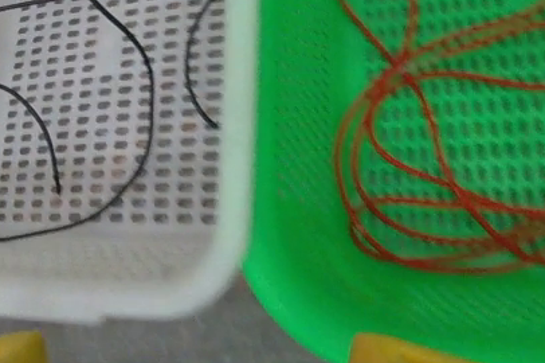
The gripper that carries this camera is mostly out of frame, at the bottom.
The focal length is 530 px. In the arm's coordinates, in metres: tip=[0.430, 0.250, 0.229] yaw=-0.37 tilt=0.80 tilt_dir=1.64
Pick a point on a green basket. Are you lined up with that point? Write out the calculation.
Green basket: at (300, 178)
Where the gripper would land, going straight down: (319, 328)
Gap right in the image ≈ -0.012 m
Gap up in the image ≈ 0.064 m
Image right, in the arm's axes = (cos(yaw), sin(yaw)) = (cos(-0.37), sin(-0.37)) = (0.932, -0.362)
Image up, in the arm's axes = (-sin(yaw), cos(yaw)) = (0.362, 0.932)
Move = gap right × image right + gap up × image up = -0.012 × (0.932, -0.362) + 0.064 × (0.362, 0.932) = (0.012, 0.064) m
New position = tip + move = (0.430, 0.250) + (0.012, 0.064) = (0.442, 0.314) m
Length of the move = √(0.012² + 0.064²) = 0.065 m
Lined up (within 0.02 m)? 0.065 ≥ 0.02, so no
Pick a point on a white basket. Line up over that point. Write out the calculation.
White basket: at (31, 266)
Where the gripper would land, going straight down: (319, 328)
Gap right in the image ≈ -0.146 m
Gap up in the image ≈ 0.026 m
Image right, in the arm's axes = (cos(yaw), sin(yaw)) = (cos(-0.37), sin(-0.37)) = (0.932, -0.362)
Image up, in the arm's axes = (-sin(yaw), cos(yaw)) = (0.362, 0.932)
Move = gap right × image right + gap up × image up = -0.146 × (0.932, -0.362) + 0.026 × (0.362, 0.932) = (-0.127, 0.077) m
New position = tip + move = (0.430, 0.250) + (-0.127, 0.077) = (0.303, 0.327) m
Length of the move = √((-0.127)² + 0.077²) = 0.149 m
Lined up to begin with (within 0.02 m)? 0.149 ≥ 0.02, so no
